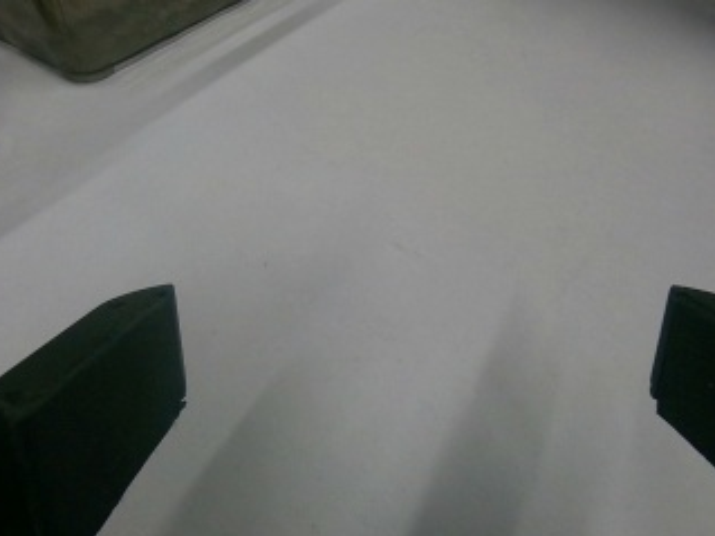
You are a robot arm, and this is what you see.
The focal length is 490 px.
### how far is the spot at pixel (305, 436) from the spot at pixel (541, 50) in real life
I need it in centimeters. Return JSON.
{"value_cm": 23.1}

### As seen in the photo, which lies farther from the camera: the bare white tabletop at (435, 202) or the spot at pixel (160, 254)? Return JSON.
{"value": "bare white tabletop at (435, 202)"}

